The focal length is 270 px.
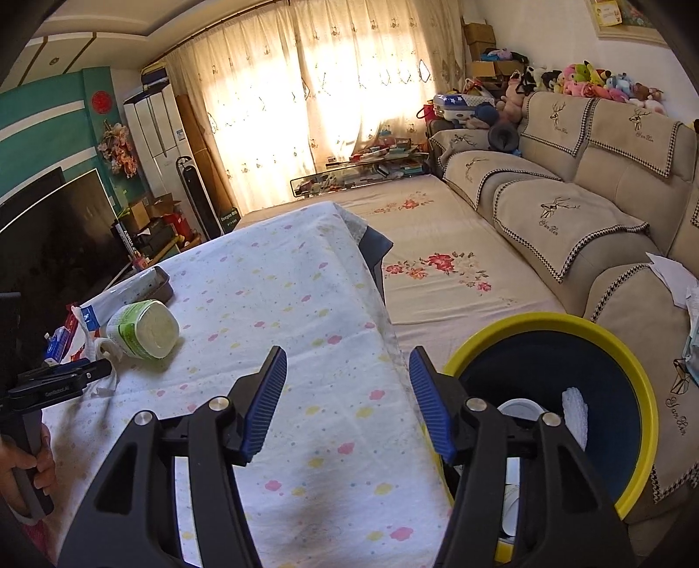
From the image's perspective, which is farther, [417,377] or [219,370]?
[219,370]

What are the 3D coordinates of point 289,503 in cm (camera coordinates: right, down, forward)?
(-3.2, 12.0, 11.0)

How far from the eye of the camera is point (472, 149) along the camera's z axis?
1.572 m

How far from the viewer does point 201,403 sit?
17.4 centimetres

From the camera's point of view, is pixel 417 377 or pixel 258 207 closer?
pixel 417 377

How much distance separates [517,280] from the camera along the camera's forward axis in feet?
3.001

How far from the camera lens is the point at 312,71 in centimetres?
194.2

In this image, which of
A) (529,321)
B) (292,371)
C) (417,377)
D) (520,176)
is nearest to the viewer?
(417,377)

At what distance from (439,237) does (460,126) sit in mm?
1138

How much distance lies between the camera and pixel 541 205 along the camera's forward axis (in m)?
0.811

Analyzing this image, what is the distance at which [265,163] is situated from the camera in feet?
8.061

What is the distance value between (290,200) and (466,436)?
9.063 ft

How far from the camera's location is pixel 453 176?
1604 mm

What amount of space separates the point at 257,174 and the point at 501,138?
228.2cm

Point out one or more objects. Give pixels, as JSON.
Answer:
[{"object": "yellow-rimmed bin", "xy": [629, 367]}]

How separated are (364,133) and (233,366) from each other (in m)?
2.673

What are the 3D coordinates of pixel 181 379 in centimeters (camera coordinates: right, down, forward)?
(-14.7, 8.4, 19.6)

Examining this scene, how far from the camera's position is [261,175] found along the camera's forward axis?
252.0 cm
